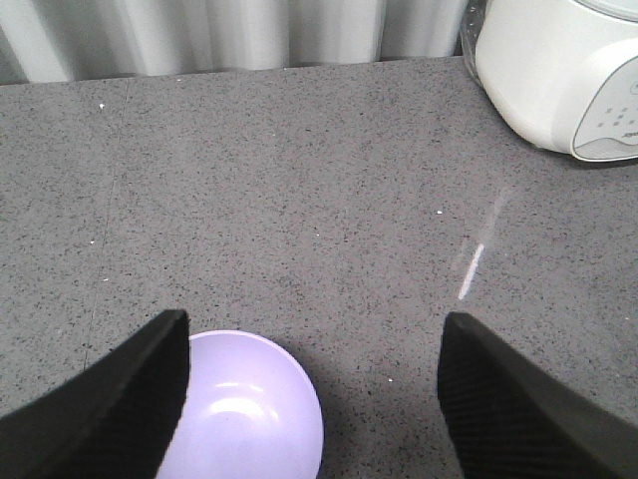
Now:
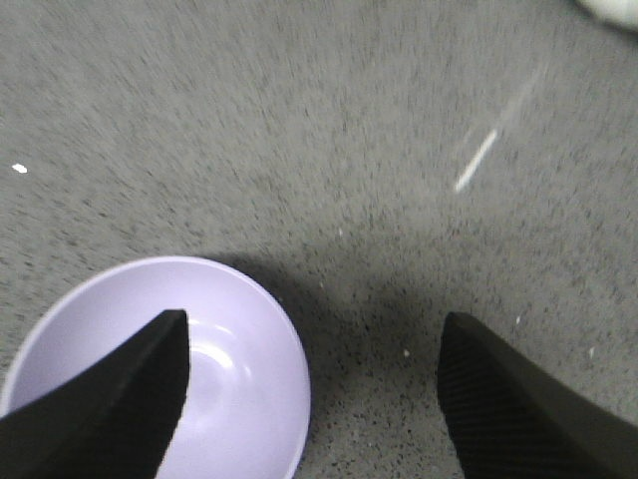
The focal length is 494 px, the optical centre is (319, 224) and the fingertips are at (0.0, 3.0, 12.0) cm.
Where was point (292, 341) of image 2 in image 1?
[308, 388]
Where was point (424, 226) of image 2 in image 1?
[410, 310]
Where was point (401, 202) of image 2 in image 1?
[391, 293]
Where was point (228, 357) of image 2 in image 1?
[260, 411]
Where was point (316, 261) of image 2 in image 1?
[327, 341]
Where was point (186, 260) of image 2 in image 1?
[230, 332]
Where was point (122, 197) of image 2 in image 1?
[180, 297]
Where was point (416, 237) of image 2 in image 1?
[404, 319]
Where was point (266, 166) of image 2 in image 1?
[287, 269]
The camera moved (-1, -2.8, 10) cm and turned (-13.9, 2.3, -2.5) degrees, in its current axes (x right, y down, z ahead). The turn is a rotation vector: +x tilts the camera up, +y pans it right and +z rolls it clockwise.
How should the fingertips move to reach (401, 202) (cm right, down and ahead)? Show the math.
Match in image 1: (391, 293)
Lens distortion: small
With the camera's turn undone = (391, 293) rotated by (13.9, -2.3, 2.5) degrees = (370, 175)
Disparity in x = 370 - 401 = -31 px
Pixels from centre = 370 - 319 = 51 px
Depth = (focal length × move right - pixels from centre × move ahead) / disparity = (494 × (-1) - 51 × 10) / (-31) = (-494 - 510) / (-31) = -1004 / (-31) = 32.4 cm
Right of the camera = (x - centre x) × depth / focal length = (401 - 319) × 32.4 / 494 = 5.4 cm
Down from the camera = (y - centre y) × depth / focal length = (202 - 224) × 32.4 / 494 = -1.4 cm
Offset = (right, down, depth) - fingertips = (5.4, -1.4, 32.4) - (0.0, 3.0, 12.0) = (5.4, -4.4, 20.4) cm
Between the fingers? no
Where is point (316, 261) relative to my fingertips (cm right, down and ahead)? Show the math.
Match in image 1: (327, 341)
Lens distortion: small
With the camera's turn undone = (327, 341) rotated by (13.9, -2.3, 2.5) degrees = (305, 219)
Disparity in y = 219 - 261 = -42 px
Pixels from centre = 219 - 224 = -5 px
Depth = (focal length × move down - pixels from centre × move ahead) / disparity = (494 × (-2.8) - (-5) × 10) / (-42) = (-1383.2 - (-50)) / (-42) = -1333.2 / (-42) = 31.7 cm
Right of the camera = (x - centre x) × depth / focal length = (316 - 319) × 31.7 / 494 = -0.2 cm
Down from the camera = (y - centre y) × depth / focal length = (261 - 224) × 31.7 / 494 = 2.4 cm
Offset = (right, down, depth) - fingertips = (-0.2, 2.4, 31.7) - (0.0, 3.0, 12.0) = (-0.2, -0.6, 19.7) cm
Between the fingers? no
